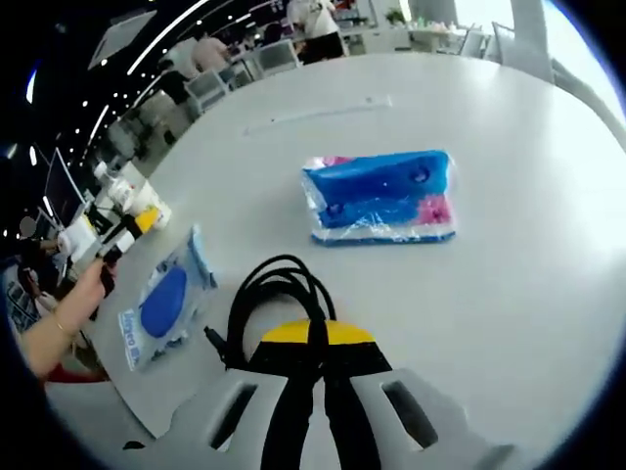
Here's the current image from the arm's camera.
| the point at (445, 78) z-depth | 33.4 cm. |
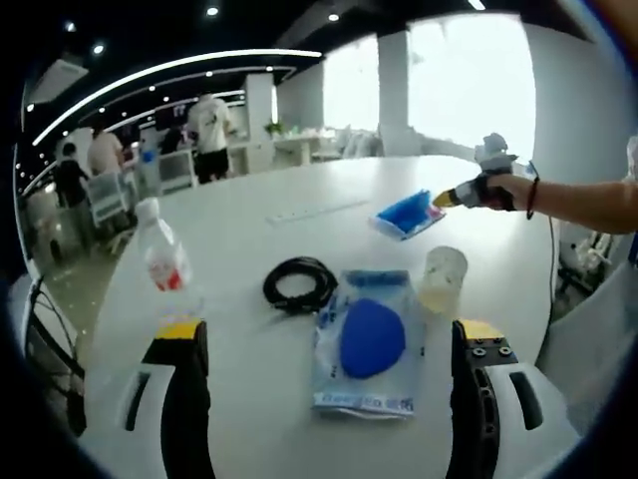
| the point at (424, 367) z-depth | 18.6 cm. |
